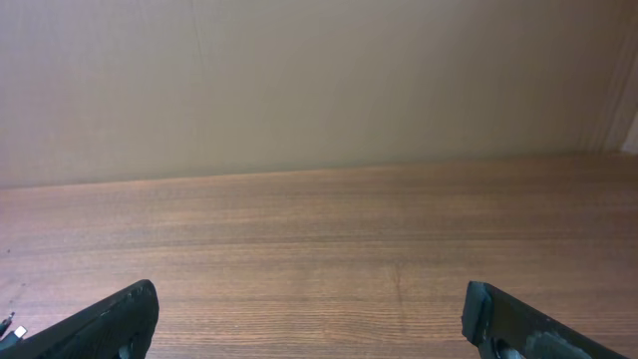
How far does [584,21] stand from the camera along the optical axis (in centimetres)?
51.5

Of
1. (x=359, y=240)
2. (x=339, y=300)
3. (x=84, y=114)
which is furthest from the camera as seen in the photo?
(x=84, y=114)

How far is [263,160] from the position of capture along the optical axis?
2.102ft

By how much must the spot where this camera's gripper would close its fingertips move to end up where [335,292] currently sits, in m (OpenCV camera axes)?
(0.021, 0.086, 0.247)

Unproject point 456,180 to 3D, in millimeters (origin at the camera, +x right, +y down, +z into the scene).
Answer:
(237, 4, 546)

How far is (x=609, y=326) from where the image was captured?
0.280m

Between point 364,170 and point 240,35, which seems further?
point 364,170

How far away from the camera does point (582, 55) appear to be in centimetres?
53.7

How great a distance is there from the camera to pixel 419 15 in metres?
0.519

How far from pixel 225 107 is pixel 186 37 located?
13.0 cm

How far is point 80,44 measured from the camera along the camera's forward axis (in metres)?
0.555

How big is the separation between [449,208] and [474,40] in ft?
0.951

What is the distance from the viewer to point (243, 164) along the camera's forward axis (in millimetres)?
647

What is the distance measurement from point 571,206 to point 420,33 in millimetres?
346

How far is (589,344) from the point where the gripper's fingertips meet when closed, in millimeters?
62

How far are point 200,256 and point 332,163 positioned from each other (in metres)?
0.316

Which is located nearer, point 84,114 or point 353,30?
point 353,30

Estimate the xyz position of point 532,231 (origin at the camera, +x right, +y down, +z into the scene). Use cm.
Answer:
(27.4, 6.7, 40.5)

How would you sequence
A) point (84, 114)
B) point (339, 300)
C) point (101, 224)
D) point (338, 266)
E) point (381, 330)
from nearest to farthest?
1. point (381, 330)
2. point (339, 300)
3. point (338, 266)
4. point (101, 224)
5. point (84, 114)

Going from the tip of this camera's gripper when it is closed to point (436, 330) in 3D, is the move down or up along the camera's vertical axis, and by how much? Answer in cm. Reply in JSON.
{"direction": "down", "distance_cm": 10.2}

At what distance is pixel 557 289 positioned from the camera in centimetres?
32.0

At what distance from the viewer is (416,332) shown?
0.953ft

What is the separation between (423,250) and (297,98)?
0.344 m

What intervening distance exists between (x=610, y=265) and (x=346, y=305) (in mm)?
288

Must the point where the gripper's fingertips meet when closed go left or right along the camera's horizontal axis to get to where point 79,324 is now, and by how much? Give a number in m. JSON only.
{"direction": "left", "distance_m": 0.048}

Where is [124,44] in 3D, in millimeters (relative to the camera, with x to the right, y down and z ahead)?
(-330, -232, 552)
